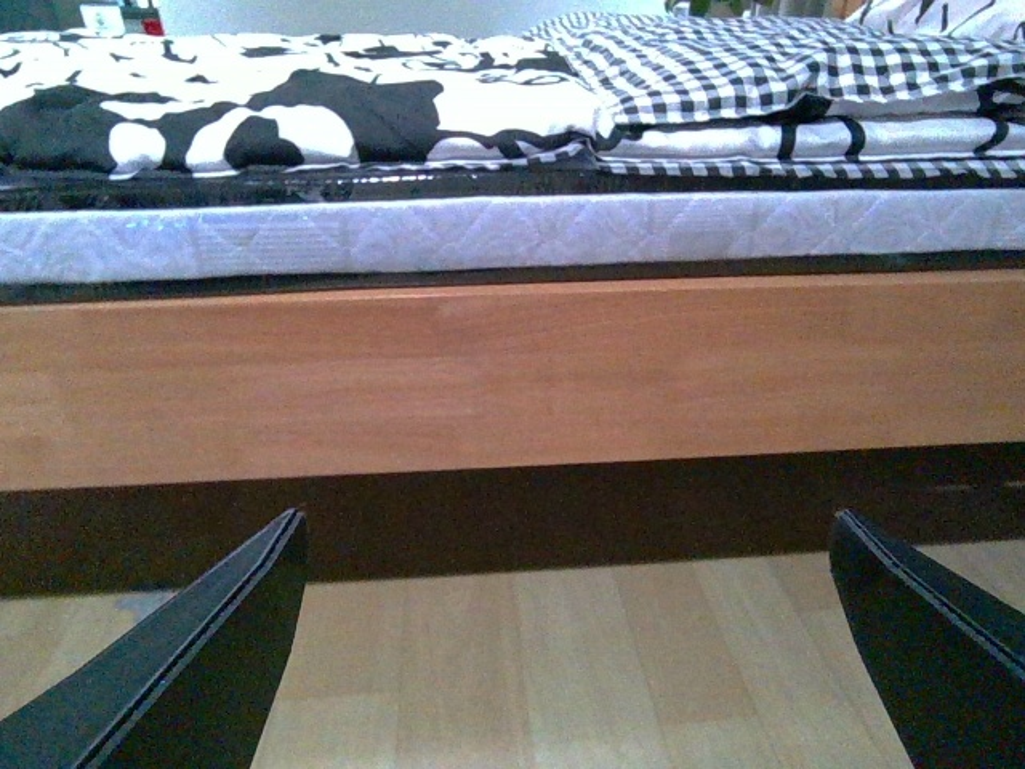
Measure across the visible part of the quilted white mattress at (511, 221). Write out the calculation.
Actual span ≈ 5.0 cm
Edges: (511, 198), (513, 266)
Apparent span = √((513 - 511)² + (266 - 198)²) = 68 px
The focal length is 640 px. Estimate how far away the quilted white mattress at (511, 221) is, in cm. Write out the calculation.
Depth = focal length × actual span / apparent span = 640 × 5.0 / 68 = 47.1 cm
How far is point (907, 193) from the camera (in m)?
0.49
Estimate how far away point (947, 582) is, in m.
0.08
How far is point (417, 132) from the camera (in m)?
0.47
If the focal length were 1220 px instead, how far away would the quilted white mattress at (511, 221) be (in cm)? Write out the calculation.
Depth = focal length × actual span / apparent span = 1220 × 5.0 / 68 = 89.7 cm
